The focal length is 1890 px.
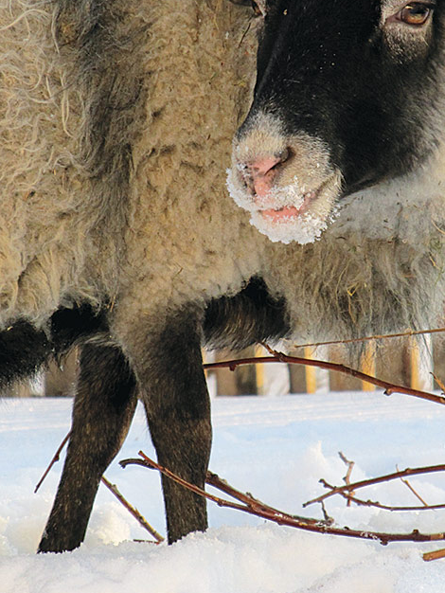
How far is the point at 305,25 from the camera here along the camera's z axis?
4220 millimetres

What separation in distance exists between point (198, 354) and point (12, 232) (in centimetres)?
56

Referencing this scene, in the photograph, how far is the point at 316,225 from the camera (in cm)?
404

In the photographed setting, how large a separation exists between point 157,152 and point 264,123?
0.69m

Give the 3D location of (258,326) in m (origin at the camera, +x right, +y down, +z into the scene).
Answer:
(0.10, 0.08, 5.08)

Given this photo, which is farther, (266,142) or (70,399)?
(70,399)

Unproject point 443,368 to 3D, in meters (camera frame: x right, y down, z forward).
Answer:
(1.11, 0.36, 9.45)

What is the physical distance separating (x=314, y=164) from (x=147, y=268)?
74cm

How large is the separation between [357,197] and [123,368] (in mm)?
1073

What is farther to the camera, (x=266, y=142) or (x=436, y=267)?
(x=436, y=267)

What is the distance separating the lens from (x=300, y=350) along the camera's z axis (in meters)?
8.88

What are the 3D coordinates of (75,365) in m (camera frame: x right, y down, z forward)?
(-0.72, 0.33, 9.24)

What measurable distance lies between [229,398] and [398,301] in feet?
13.6

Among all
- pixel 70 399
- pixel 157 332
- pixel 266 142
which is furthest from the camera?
pixel 70 399

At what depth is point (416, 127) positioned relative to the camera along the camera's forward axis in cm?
449

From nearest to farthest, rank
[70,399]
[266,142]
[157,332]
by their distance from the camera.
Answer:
[266,142]
[157,332]
[70,399]

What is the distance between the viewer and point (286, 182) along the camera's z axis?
3.90 metres

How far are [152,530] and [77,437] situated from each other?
0.48 metres

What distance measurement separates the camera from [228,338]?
5.15m

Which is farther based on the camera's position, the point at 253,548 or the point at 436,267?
the point at 436,267

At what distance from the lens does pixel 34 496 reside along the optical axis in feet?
20.2

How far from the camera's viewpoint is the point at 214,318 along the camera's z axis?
496 centimetres

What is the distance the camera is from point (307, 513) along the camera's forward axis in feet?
18.6
